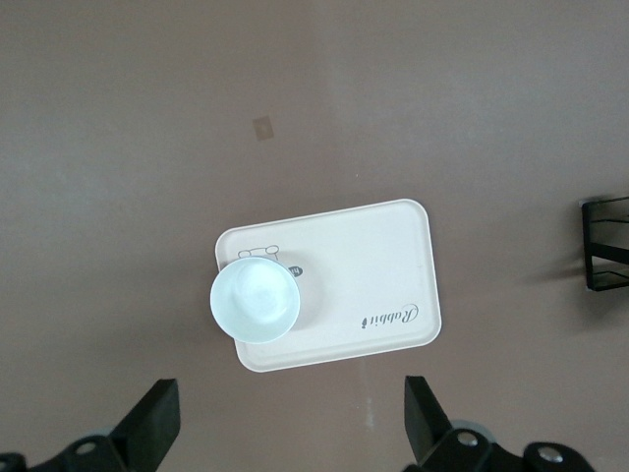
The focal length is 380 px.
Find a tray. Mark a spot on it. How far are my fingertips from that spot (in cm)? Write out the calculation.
Where the fingertips would meet: pixel (293, 384), depth ≈ 16.4 cm
Tray: pixel (361, 265), depth ≈ 55.4 cm
Forward = object depth − fingertip depth = 55.4 − 16.4 = 39.0 cm
Right of the fingertips ≈ 7.4 cm
Down from the fingertips ≈ -2.6 cm
Distance = √(forward² + right² + down²) = √(39.0² + 7.4² + (-2.6)²) = 39.8 cm
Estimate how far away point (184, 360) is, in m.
0.58
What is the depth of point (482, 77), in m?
0.52
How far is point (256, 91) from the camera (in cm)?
51.9
